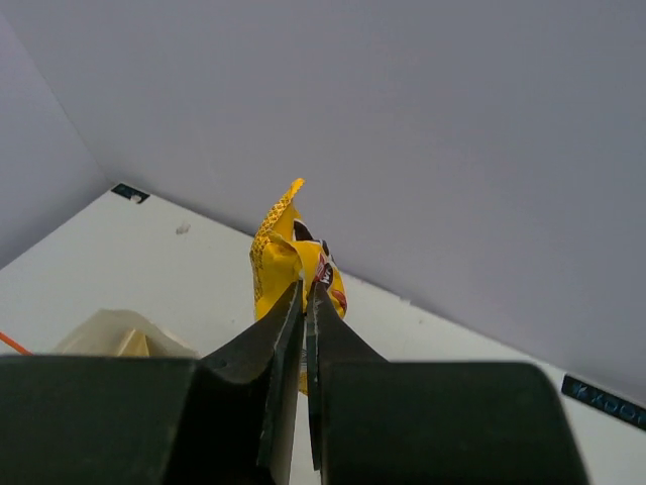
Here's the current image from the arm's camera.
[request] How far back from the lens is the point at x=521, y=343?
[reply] around 57.1 cm
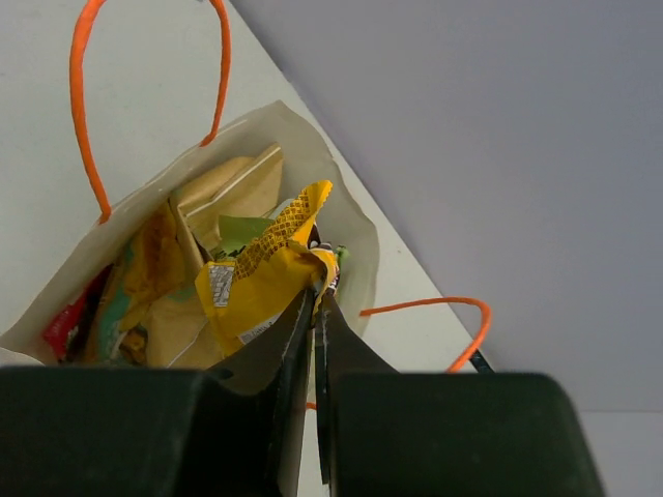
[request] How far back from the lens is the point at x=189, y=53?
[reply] around 57.3 cm
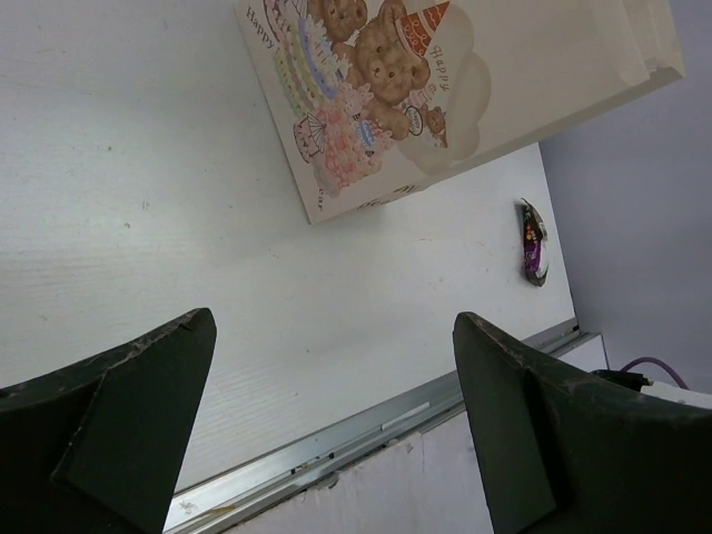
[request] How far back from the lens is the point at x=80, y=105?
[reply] around 29.7 cm
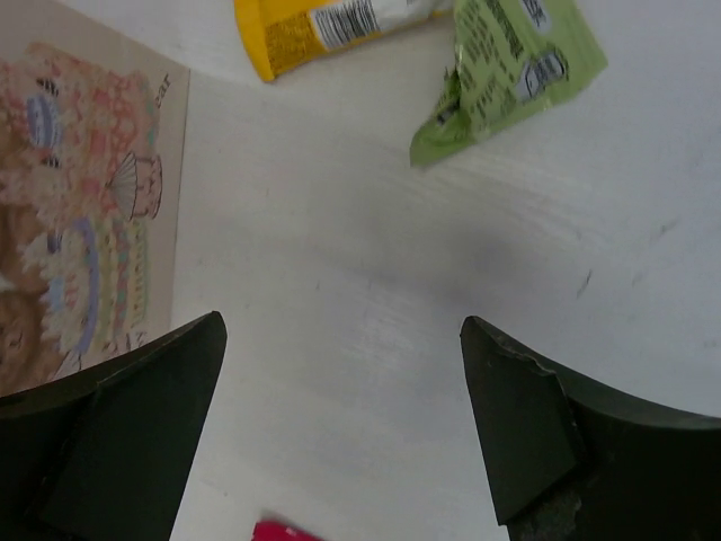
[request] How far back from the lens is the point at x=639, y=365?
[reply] around 21.9 cm
